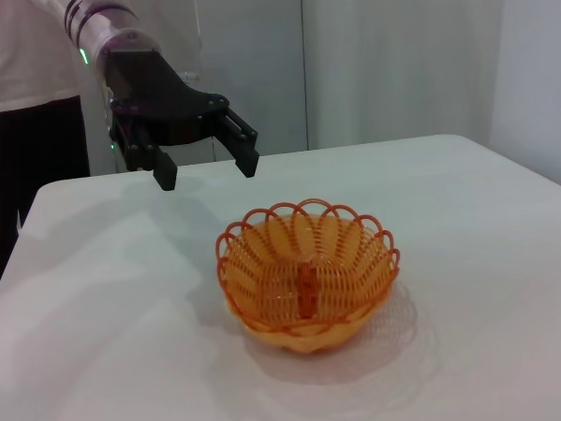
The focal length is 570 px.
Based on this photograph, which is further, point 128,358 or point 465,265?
point 465,265

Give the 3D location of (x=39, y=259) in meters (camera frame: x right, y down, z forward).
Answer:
(-0.226, 0.046, 0.540)

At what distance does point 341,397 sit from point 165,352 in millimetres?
131

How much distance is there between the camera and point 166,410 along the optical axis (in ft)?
1.18

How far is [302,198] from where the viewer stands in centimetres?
65.5

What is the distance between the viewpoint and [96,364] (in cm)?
40.1

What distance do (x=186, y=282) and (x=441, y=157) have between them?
1.412ft

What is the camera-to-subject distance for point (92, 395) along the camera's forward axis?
1.222 ft

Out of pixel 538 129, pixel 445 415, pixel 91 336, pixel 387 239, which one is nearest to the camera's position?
pixel 445 415

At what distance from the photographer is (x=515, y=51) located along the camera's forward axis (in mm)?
775

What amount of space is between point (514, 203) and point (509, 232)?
0.08m

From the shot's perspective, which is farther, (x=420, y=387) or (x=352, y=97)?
(x=352, y=97)

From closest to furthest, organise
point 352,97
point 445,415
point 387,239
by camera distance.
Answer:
point 445,415 < point 387,239 < point 352,97

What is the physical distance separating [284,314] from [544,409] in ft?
0.61

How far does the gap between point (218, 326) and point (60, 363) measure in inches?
4.45

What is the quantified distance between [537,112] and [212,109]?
0.52m

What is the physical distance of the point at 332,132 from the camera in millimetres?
1518

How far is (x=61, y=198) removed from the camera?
67.2cm

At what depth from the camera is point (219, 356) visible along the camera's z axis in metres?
0.40

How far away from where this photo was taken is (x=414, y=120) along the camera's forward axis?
3.526 feet

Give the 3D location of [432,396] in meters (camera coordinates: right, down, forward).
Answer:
(0.097, 0.119, 0.364)

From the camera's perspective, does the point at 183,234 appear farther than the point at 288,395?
Yes

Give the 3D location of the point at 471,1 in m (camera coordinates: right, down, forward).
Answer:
(0.286, -0.314, 0.854)
